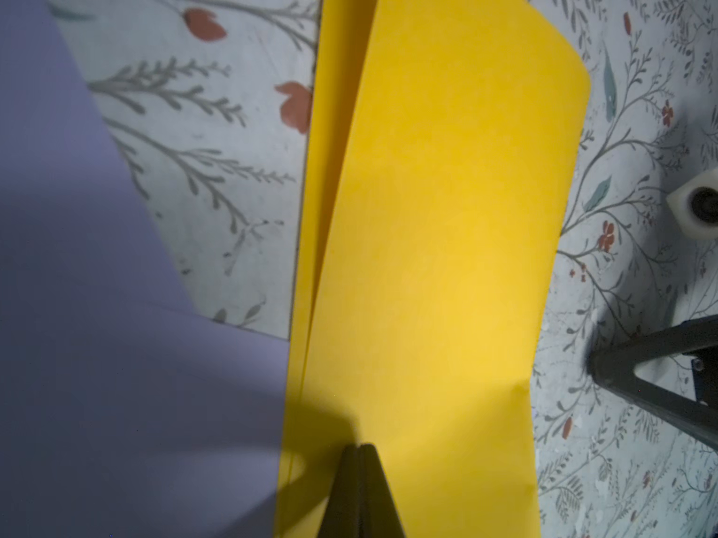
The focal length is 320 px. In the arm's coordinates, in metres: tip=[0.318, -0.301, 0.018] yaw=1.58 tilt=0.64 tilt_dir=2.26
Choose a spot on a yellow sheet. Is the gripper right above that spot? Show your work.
Yellow sheet: at (427, 298)
Spot straight below the gripper: (351, 454)
Offset right in the picture: about 0.026 m
Offset up in the picture: about 0.044 m
Picture right, in the arm's axes = (cos(yaw), sin(yaw)) = (cos(1.58), sin(1.58)) = (-0.009, 1.000)
Picture up, in the arm's axes = (-sin(yaw), cos(yaw)) = (-1.000, -0.009)
Move = offset right * picture right + offset up * picture up = 0.026 * (-0.009, 1.000) + 0.044 * (-1.000, -0.009) = (-0.044, 0.026) m
Target = tip + move = (0.318, -0.301) + (-0.044, 0.026) = (0.274, -0.275) m
Length of the move = sqrt((-0.044)^2 + 0.026^2) = 0.051 m
Lined up (within 0.02 m)? 0.051 >= 0.02, so no
